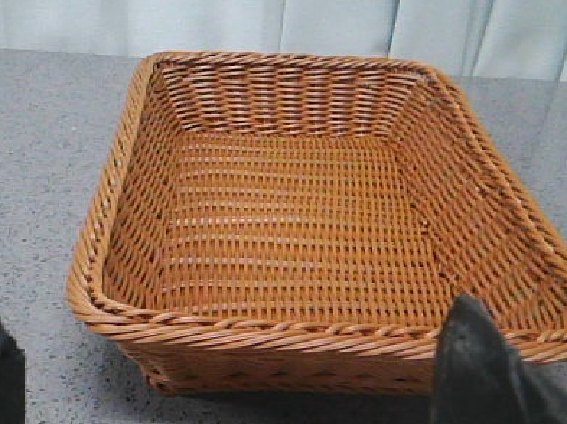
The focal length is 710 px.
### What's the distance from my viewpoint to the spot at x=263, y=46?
Depth: 74.6 cm.

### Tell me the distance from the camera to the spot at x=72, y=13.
Somewhere near 71.2 cm.

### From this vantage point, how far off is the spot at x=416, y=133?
Roughly 54.7 cm from the viewpoint.

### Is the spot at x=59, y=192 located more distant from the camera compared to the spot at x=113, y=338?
Yes.

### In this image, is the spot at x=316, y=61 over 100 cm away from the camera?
No.

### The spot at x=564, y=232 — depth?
Roughly 50.9 cm from the viewpoint.

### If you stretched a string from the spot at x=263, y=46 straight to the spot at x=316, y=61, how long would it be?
~19.1 cm

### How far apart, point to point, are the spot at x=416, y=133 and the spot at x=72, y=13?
About 38.3 cm apart.

